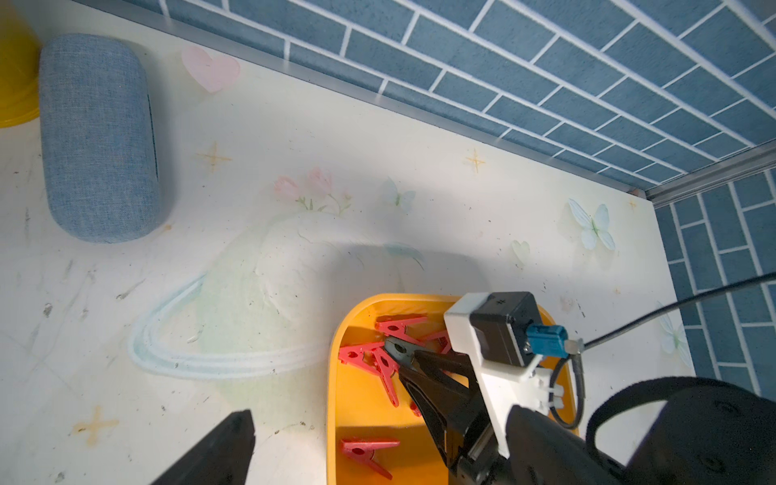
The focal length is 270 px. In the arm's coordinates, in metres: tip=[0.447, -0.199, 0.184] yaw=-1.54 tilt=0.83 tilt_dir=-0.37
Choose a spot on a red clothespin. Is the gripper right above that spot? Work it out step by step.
Red clothespin: at (357, 448)
Going straight down, the gripper lands at: (306, 369)
Offset right in the picture ≈ 0.049 m
Offset up in the picture ≈ -0.065 m
Picture right, in the arm's axes = (cos(yaw), sin(yaw)) = (cos(-1.54), sin(-1.54)) = (0.031, -1.000)
Picture up, in the arm's axes = (-sin(yaw), cos(yaw)) = (1.000, 0.031)
Move = offset right × picture right + offset up × picture up = 0.049 × (0.031, -1.000) + (-0.065) × (1.000, 0.031) = (-0.063, -0.051) m
New position = tip + move = (0.447, -0.199) + (-0.063, -0.051) = (0.384, -0.250) m
Distance to move = √((-0.063)² + (-0.051)²) = 0.081 m
Lined up (within 0.02 m)? 0.081 ≥ 0.02, so no
